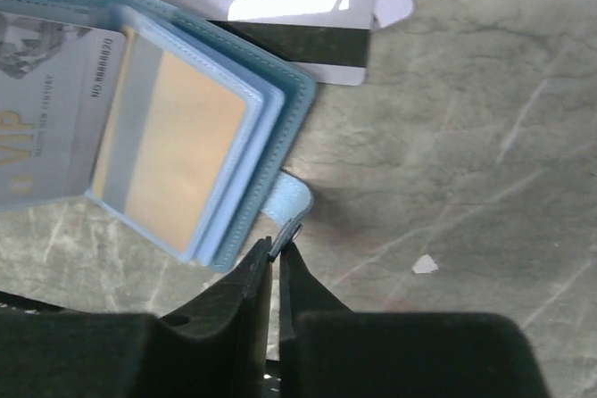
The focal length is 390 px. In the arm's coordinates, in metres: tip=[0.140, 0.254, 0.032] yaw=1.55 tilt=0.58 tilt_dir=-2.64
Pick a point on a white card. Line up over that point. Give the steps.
White card: pixel (325, 45)
Spot straight below the gripper: (292, 224)
Error right in the picture ≈ 0.011 m
Error up in the picture ≈ 0.072 m
Picture right, in the arm's axes = (cos(yaw), sin(yaw)) = (cos(1.55), sin(1.55)) = (0.021, 1.000)
Picture up, in the arm's axes = (-sin(yaw), cos(yaw)) = (-1.000, 0.021)
Move = error right × picture right + error up × picture up = 0.011 × (0.021, 1.000) + 0.072 × (-1.000, 0.021) = (-0.072, 0.013) m
Target = tip + move = (0.140, 0.254) + (-0.072, 0.013) = (0.068, 0.267) m
Length of the move = √((-0.072)² + 0.013²) = 0.073 m
Lined up to begin with (within 0.02 m)? 0.073 ≥ 0.02, so no
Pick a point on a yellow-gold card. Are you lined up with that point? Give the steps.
Yellow-gold card: pixel (177, 161)
Spot straight below the gripper: (292, 224)
Error right in the picture ≈ -0.046 m
Error up in the picture ≈ 0.028 m
Picture right, in the arm's axes = (cos(yaw), sin(yaw)) = (cos(1.55), sin(1.55)) = (0.021, 1.000)
Picture up, in the arm's axes = (-sin(yaw), cos(yaw)) = (-1.000, 0.021)
Move = error right × picture right + error up × picture up = -0.046 × (0.021, 1.000) + 0.028 × (-1.000, 0.021) = (-0.029, -0.045) m
Target = tip + move = (0.140, 0.254) + (-0.029, -0.045) = (0.111, 0.209) m
Length of the move = √((-0.029)² + (-0.045)²) = 0.054 m
Lined up (within 0.02 m)? 0.054 ≥ 0.02, so no
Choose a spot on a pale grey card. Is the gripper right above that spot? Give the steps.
Pale grey card: pixel (12, 120)
Spot straight below the gripper: (292, 224)
Error right in the picture ≈ -0.092 m
Error up in the picture ≈ 0.048 m
Picture right, in the arm's axes = (cos(yaw), sin(yaw)) = (cos(1.55), sin(1.55)) = (0.021, 1.000)
Picture up, in the arm's axes = (-sin(yaw), cos(yaw)) = (-1.000, 0.021)
Move = error right × picture right + error up × picture up = -0.092 × (0.021, 1.000) + 0.048 × (-1.000, 0.021) = (-0.050, -0.091) m
Target = tip + move = (0.140, 0.254) + (-0.050, -0.091) = (0.090, 0.163) m
Length of the move = √((-0.050)² + (-0.091)²) = 0.104 m
Lined up (within 0.02 m)? 0.104 ≥ 0.02, so no
